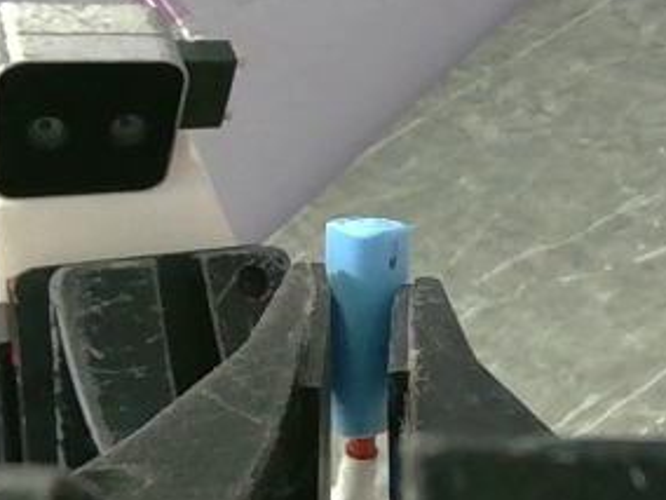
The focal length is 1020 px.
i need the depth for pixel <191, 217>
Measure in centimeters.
25.6 cm
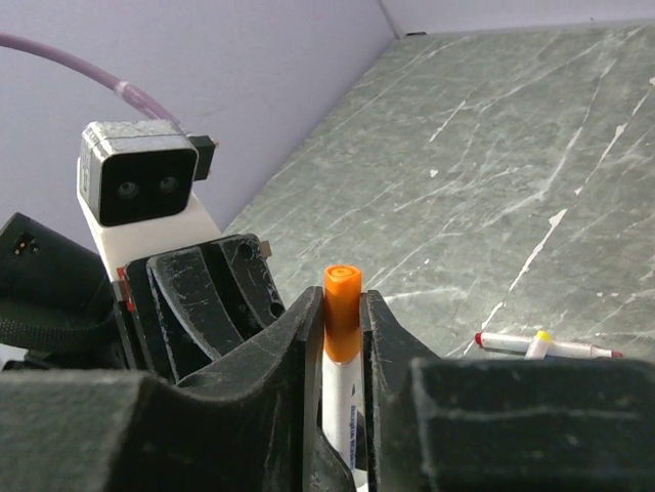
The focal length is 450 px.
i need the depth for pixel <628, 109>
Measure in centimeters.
43.4 cm
